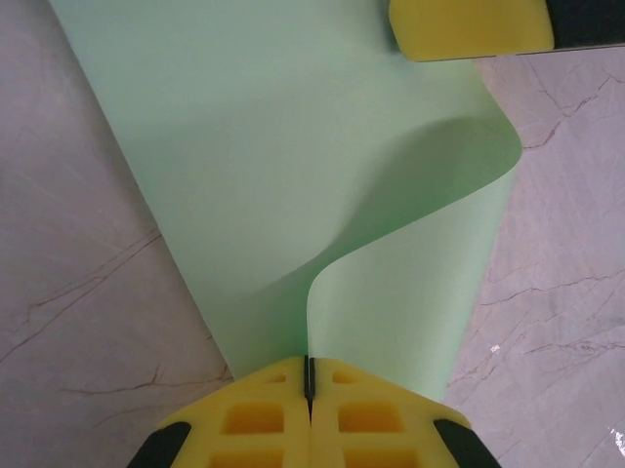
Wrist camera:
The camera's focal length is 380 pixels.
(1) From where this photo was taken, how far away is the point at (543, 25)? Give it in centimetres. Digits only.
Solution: 6.5
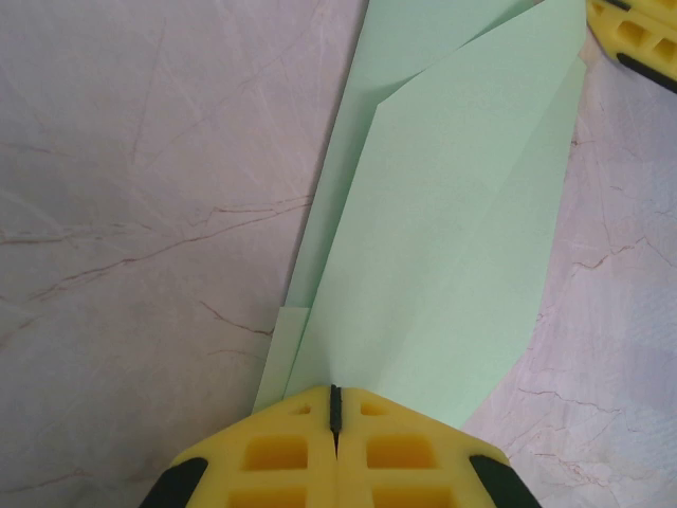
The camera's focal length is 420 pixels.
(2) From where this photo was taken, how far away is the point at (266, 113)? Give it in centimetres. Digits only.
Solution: 7.9
